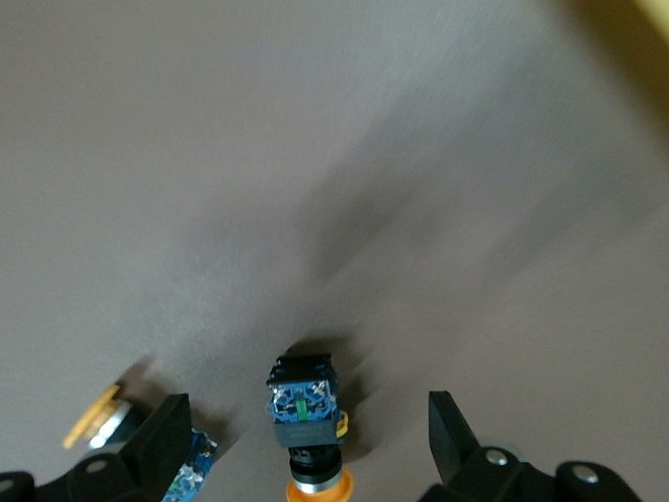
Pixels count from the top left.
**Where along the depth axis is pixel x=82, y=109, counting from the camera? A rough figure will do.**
20 cm

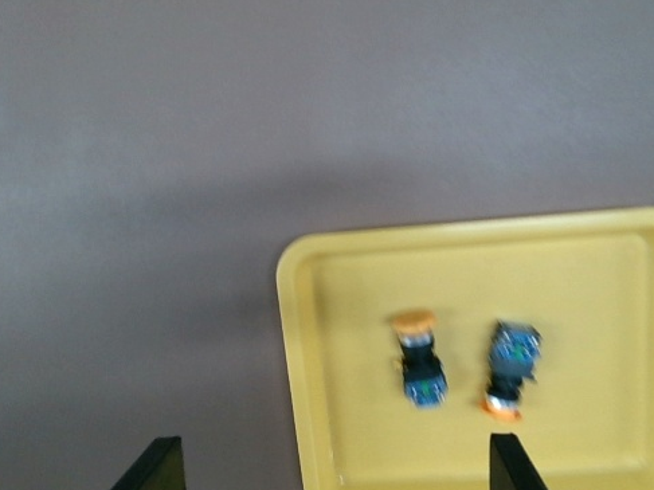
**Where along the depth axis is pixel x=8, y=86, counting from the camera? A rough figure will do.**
47 cm

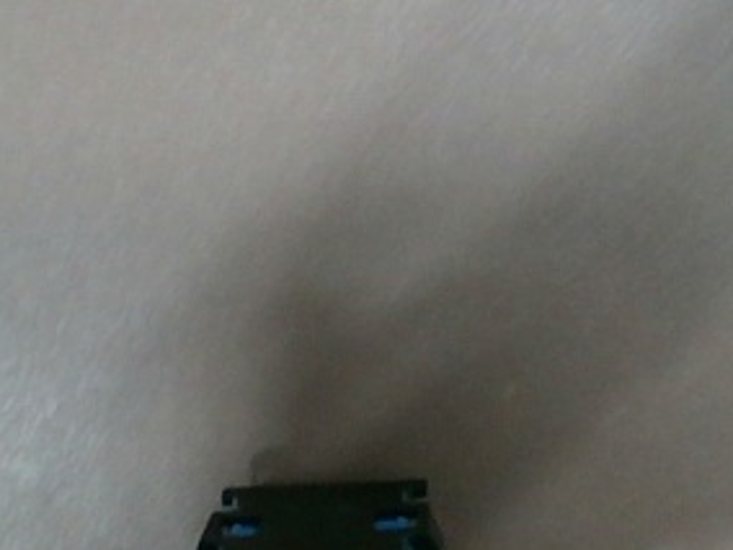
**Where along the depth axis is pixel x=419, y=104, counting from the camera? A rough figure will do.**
15 cm

